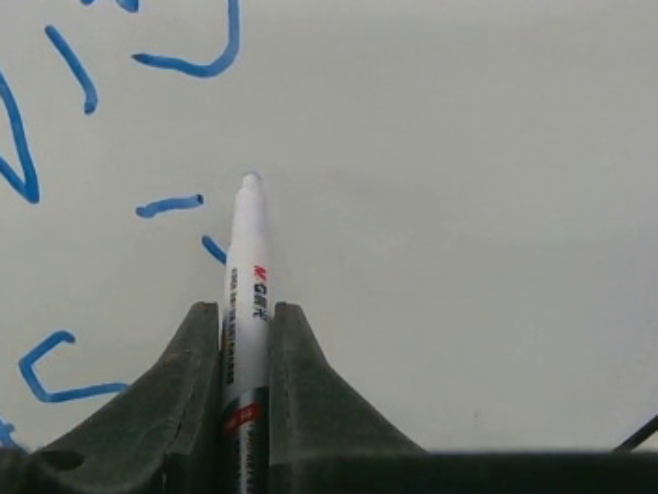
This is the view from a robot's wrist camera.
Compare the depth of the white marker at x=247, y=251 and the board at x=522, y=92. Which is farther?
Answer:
The board is the farther one.
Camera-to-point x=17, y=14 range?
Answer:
About 19.2 centimetres.
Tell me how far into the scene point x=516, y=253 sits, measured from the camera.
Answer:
Depth: 26.0 centimetres.
